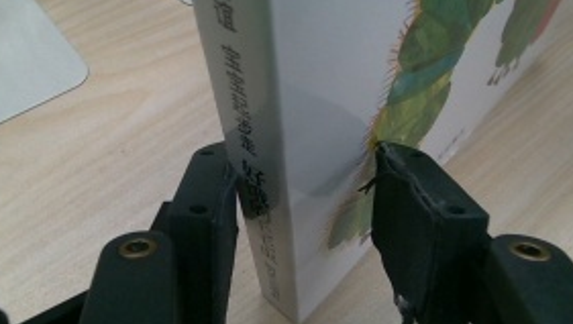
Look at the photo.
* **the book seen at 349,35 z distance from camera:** 7 cm.
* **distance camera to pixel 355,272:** 15 cm.
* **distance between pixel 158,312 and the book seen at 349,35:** 5 cm.
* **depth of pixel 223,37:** 6 cm.
